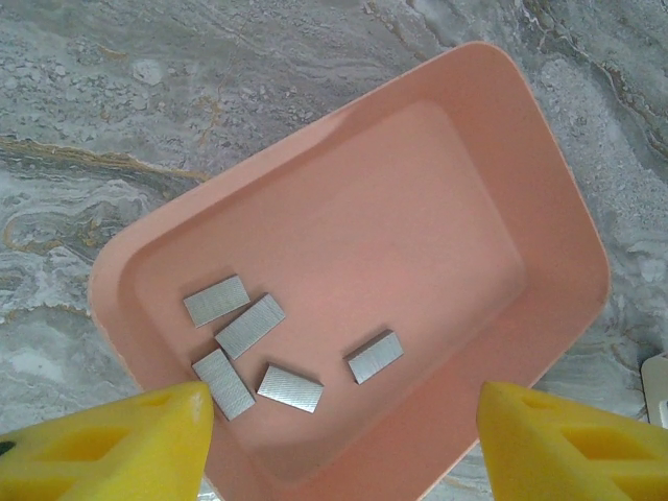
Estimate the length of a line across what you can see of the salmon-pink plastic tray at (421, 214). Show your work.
Physical size ≈ 12.9 cm
Opposite edges: (278, 143), (454, 462)
Size in the image = √((454 - 278)² + (462 - 143)²) = 364 px
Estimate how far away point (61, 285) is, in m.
0.146
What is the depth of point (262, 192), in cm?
17.2
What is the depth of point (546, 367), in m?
0.164
